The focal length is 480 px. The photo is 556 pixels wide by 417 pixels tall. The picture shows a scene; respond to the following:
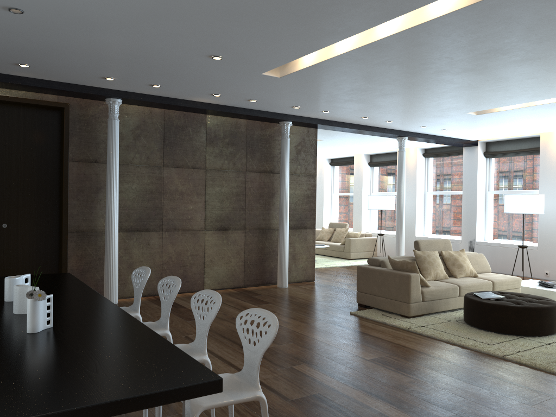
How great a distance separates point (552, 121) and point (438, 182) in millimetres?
4182

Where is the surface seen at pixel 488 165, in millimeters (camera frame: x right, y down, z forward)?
(4948, -1002, 11324)

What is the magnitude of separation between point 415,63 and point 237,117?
3561mm

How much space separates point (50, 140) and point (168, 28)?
3454mm

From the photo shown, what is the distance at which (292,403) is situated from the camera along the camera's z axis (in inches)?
139

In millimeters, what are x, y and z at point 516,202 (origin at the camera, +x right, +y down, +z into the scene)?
(4508, -108, 9118)

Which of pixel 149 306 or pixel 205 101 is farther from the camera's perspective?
pixel 205 101

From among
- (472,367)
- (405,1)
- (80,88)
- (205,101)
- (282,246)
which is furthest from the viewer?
(282,246)

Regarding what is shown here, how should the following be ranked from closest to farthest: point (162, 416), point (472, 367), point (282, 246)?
point (162, 416) < point (472, 367) < point (282, 246)

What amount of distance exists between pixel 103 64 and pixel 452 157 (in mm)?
9314

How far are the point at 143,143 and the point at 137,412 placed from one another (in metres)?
4.77

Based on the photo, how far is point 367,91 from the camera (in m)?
6.50

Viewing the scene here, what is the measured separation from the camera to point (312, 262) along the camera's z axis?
9123mm

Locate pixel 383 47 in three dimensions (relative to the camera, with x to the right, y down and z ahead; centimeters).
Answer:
(103, -157, 469)

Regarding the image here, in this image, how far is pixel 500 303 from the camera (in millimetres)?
5516

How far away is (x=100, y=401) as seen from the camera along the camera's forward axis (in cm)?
173

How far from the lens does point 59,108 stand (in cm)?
676

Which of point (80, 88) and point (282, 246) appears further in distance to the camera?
point (282, 246)

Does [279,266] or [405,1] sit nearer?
[405,1]

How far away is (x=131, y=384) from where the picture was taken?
190 centimetres

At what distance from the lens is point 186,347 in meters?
3.39

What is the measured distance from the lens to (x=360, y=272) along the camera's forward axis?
6900mm

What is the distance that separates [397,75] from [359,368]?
3365mm
